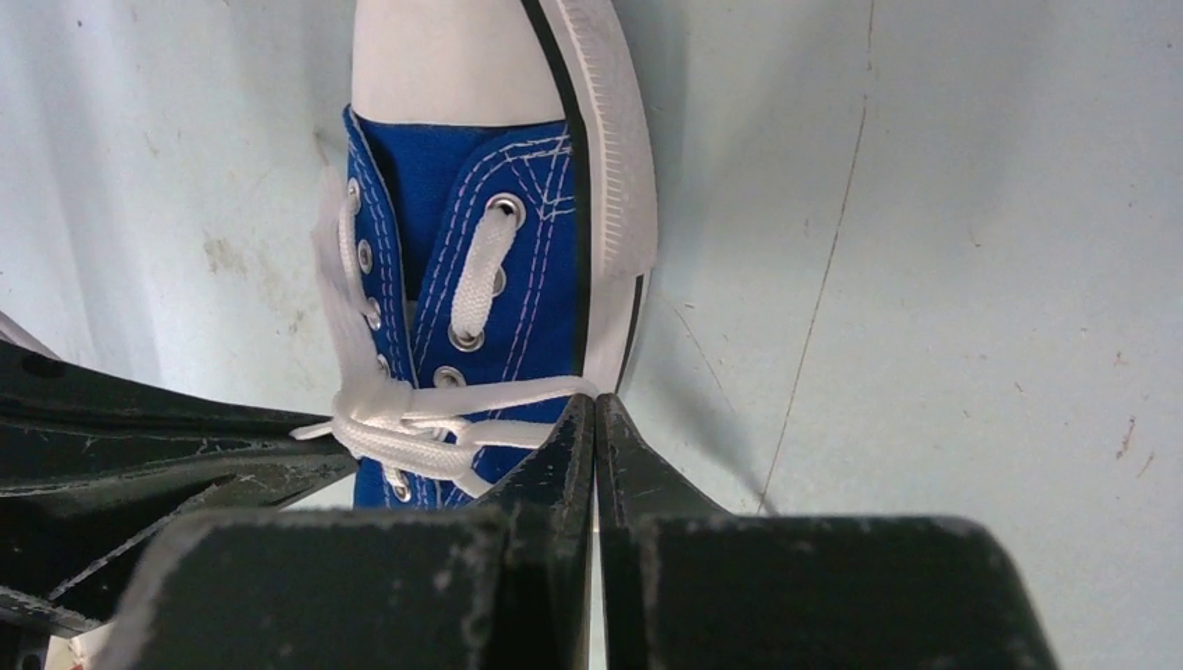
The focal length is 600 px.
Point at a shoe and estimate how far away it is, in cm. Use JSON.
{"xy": [486, 231], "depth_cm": 14.4}
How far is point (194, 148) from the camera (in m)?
0.281
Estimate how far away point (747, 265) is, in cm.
15.7
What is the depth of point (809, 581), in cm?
3.2
